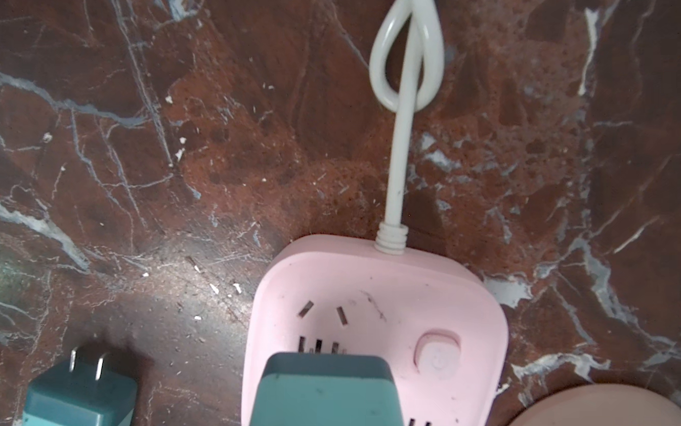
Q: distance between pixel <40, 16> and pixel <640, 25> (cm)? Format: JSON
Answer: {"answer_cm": 22.8}
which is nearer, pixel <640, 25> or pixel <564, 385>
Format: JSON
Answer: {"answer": "pixel <640, 25>"}
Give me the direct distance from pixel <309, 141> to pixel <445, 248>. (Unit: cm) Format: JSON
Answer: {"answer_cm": 7.2}
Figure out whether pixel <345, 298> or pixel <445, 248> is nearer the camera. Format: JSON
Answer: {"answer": "pixel <345, 298>"}
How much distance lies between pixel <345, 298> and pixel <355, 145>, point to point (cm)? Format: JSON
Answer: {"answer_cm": 5.9}
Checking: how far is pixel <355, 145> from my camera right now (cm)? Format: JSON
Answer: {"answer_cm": 14.6}
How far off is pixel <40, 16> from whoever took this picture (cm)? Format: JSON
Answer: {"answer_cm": 14.0}
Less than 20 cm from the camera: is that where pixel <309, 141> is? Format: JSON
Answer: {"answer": true}
